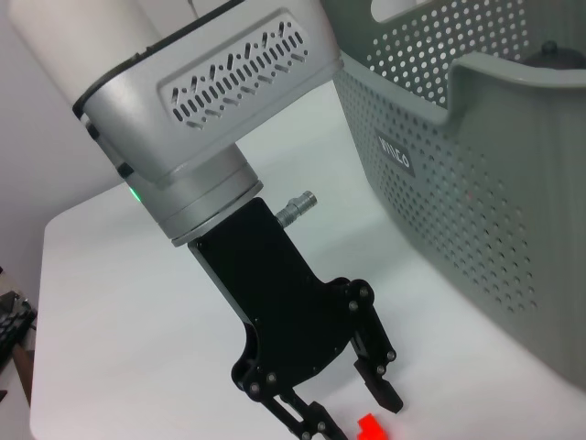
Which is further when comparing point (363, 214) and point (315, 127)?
point (315, 127)

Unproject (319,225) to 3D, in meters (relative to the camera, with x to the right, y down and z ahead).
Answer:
(0.019, 0.004, 0.526)

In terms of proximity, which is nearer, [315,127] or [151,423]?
[151,423]

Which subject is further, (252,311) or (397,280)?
(397,280)

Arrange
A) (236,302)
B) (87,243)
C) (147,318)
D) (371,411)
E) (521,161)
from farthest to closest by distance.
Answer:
(87,243)
(147,318)
(371,411)
(236,302)
(521,161)

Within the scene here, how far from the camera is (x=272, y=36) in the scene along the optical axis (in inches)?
9.54

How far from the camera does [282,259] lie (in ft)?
0.893

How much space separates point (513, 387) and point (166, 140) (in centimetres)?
24.0

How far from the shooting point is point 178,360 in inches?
17.60

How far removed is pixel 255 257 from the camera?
26.7 cm

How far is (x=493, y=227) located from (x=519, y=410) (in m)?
0.107

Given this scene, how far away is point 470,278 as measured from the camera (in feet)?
1.153

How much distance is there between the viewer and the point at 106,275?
0.597m

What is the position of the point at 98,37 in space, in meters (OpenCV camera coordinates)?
(-0.084, -0.077, 0.234)

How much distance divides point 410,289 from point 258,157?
1.103 ft

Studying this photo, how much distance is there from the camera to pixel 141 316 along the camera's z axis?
0.513 meters

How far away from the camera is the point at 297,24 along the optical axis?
0.806 ft

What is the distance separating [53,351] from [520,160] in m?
0.454

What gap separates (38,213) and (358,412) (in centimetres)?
62.0

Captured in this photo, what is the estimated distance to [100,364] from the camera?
480 mm

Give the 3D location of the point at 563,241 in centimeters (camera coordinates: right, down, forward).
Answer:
(11.2, 0.8, 23.6)

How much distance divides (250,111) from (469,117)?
9.8cm

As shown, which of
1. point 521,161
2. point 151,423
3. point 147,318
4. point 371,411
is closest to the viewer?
point 521,161
